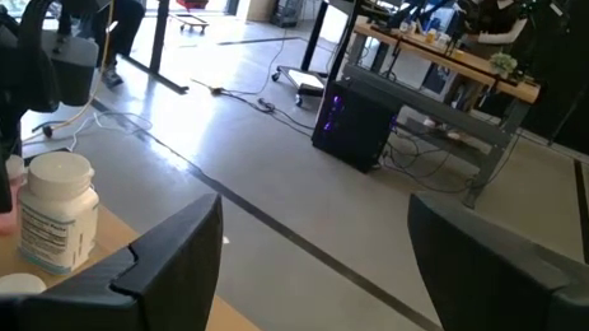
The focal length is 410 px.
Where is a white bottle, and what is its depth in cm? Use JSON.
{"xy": [59, 195], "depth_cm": 28.1}
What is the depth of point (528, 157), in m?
3.822
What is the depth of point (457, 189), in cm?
290.5
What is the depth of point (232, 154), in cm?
250.0
